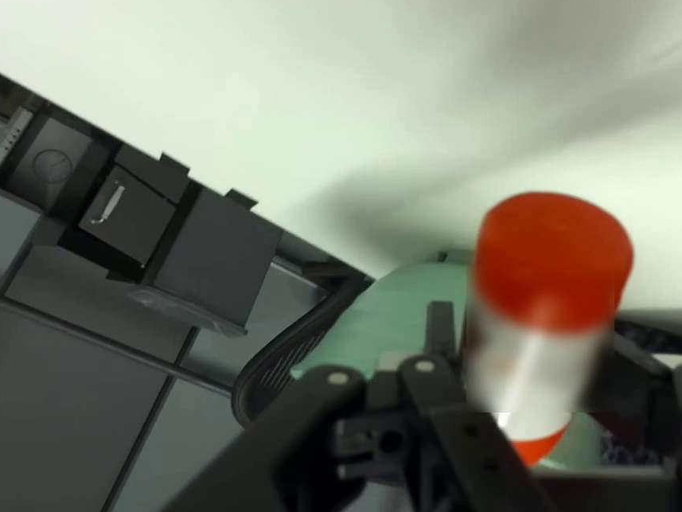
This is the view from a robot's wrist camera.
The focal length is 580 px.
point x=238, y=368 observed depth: 263.2cm
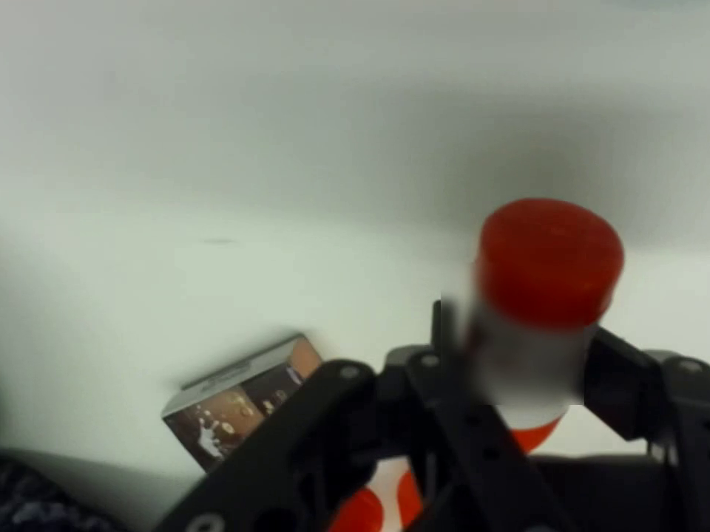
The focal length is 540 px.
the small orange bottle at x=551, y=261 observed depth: 12.3cm
